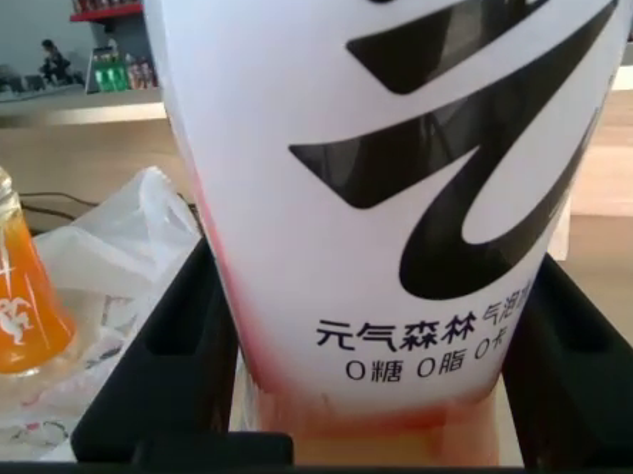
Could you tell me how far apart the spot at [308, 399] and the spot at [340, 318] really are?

roughly 2.2 centimeters

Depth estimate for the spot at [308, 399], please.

roughly 8.2 centimeters

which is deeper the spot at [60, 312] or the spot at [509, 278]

the spot at [60, 312]

